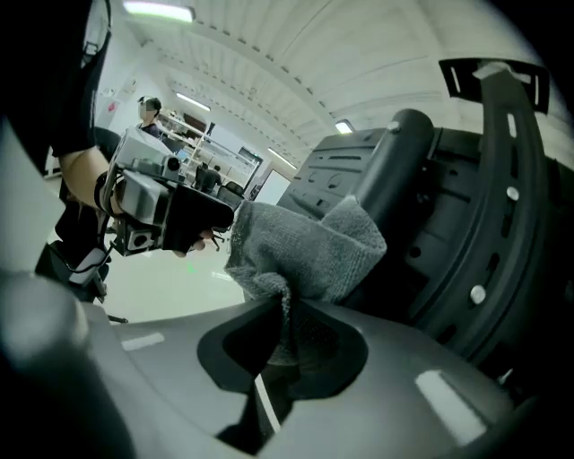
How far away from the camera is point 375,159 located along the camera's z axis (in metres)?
0.104

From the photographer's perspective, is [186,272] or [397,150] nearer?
[397,150]

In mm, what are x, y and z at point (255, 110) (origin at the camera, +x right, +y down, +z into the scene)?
(-754, -2742, 2499)

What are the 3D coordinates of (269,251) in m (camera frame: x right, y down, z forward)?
(-0.015, 0.018, 0.109)

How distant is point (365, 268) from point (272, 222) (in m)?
0.082

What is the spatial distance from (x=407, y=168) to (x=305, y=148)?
392.9 cm

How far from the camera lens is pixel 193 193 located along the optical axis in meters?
0.157

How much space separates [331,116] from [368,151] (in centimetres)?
221.5

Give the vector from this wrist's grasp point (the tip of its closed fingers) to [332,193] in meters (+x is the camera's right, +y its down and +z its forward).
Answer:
(0.078, -0.111, 0.100)

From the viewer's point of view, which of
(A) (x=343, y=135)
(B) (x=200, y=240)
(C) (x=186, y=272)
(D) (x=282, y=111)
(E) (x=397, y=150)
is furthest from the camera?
(D) (x=282, y=111)

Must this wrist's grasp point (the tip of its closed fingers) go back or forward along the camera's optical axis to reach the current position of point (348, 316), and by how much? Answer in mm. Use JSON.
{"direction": "back", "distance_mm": 45}

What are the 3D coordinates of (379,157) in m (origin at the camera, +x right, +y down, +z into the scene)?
(0.083, -0.065, 0.100)

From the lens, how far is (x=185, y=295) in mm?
1193

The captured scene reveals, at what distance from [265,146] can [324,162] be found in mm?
4909

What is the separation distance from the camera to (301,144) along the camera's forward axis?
327.8 cm

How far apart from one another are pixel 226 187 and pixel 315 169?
243.9 cm

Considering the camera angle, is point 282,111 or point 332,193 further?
point 282,111

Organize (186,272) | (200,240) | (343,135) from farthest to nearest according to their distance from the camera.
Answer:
1. (186,272)
2. (343,135)
3. (200,240)

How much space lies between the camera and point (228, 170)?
13.897ft

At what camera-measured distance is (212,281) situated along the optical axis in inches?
63.23

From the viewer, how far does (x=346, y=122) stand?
1.258 m

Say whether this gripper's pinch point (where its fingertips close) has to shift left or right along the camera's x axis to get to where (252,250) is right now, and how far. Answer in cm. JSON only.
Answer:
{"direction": "left", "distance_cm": 2.3}

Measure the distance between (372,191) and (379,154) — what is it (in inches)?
1.43

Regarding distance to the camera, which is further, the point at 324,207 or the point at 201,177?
the point at 201,177

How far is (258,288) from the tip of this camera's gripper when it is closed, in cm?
1.8

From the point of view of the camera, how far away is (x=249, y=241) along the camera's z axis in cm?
11.5

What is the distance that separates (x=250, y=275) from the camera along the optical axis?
0.111 metres
